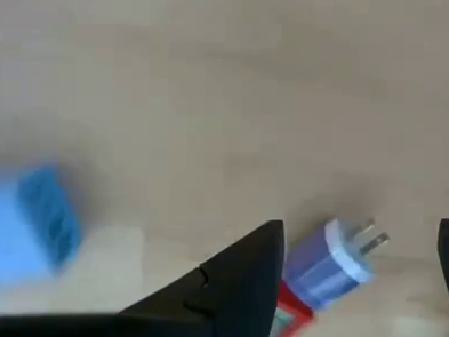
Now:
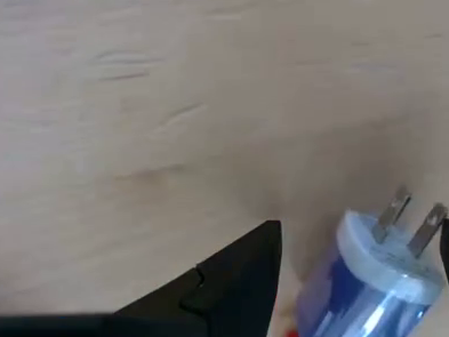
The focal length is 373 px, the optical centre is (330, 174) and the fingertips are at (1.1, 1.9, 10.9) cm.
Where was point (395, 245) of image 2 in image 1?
[355, 247]
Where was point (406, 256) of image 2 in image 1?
[357, 253]
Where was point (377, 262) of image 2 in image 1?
[343, 251]
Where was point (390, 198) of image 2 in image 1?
[361, 221]
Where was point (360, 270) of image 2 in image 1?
[333, 252]
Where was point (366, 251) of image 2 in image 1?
[340, 243]
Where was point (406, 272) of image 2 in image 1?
[355, 261]
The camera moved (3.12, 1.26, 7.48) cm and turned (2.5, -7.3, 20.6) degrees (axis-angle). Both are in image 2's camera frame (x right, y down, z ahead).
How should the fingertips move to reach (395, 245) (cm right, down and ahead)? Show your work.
Same point in image 1: (355, 247)
Lens distortion: small
With the camera's turn undone = (355, 247) rotated by (-2.5, 7.3, -20.6) degrees = (431, 243)
Parallax in x = 431 - 395 = 36 px
Pixels from centre = 431 - 330 = 101 px
Depth = (focal length * move right - pixels from centre * move ahead) / parallax = (373 * 3.12 - 101 * 7.48) / 36 = (1163.76 - 755.48) / 36 = 408.28 / 36 = 11.3 cm
Right of the camera = (x - centre x) * depth / focal length = (395 - 330) * 11.3 / 373 = 2.0 cm
Down from the camera = (y - centre y) * depth / focal length = (245 - 174) * 11.3 / 373 = 2.2 cm
Offset = (right, down, depth) - fingertips = (2.0, 2.2, 11.3) - (1.1, 1.9, 10.9) = (0.9, 0.3, 0.4) cm
Between the fingers? yes
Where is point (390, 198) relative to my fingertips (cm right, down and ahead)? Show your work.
Same point in image 1: (361, 221)
Lens distortion: small
With the camera's turn undone = (361, 221) rotated by (-2.5, 7.3, -20.6) degrees = (427, 216)
Parallax in x = 427 - 390 = 37 px
Pixels from centre = 427 - 330 = 97 px
Depth = (focal length * move right - pixels from centre * move ahead) / parallax = (373 * 3.12 - 97 * 7.48) / 37 = (1163.76 - 725.56) / 37 = 438.2 / 37 = 11.8 cm
Right of the camera = (x - centre x) * depth / focal length = (390 - 330) * 11.8 / 373 = 1.9 cm
Down from the camera = (y - centre y) * depth / focal length = (198 - 174) * 11.8 / 373 = 0.8 cm
Offset = (right, down, depth) - fingertips = (1.9, 0.8, 11.8) - (1.1, 1.9, 10.9) = (0.8, -1.1, 0.9) cm
Between the fingers? maybe
